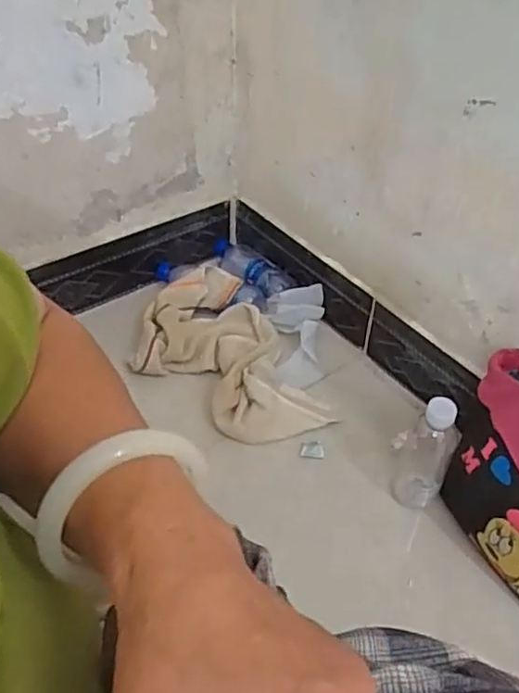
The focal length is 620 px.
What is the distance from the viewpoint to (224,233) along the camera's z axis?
1.082m

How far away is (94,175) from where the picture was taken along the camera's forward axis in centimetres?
87.8

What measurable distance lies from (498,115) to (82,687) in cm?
61.2

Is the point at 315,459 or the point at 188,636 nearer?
the point at 188,636

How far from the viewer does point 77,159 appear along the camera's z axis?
2.794 feet

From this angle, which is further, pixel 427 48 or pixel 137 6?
pixel 137 6

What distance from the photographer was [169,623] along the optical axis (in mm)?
199

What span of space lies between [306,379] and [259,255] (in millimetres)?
251

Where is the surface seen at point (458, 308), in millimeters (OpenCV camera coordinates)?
(255, -48, 770)

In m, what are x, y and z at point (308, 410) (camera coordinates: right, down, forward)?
(0.069, 0.089, 0.864)

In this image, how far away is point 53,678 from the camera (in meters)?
0.253

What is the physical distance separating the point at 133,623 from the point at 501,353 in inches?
22.81

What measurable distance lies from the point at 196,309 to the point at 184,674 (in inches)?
31.85

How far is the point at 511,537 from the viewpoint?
2.162 ft

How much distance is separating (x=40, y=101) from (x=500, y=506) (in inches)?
28.26

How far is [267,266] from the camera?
3.353ft

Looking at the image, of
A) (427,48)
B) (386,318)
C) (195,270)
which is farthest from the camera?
(195,270)

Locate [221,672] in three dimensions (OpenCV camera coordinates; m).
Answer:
(-0.010, 0.094, 0.186)

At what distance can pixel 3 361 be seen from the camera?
0.271 meters

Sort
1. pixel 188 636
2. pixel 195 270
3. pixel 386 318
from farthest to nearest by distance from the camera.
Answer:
pixel 195 270
pixel 386 318
pixel 188 636

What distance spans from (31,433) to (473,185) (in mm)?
565

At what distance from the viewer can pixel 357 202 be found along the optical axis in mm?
840

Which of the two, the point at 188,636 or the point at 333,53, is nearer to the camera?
the point at 188,636
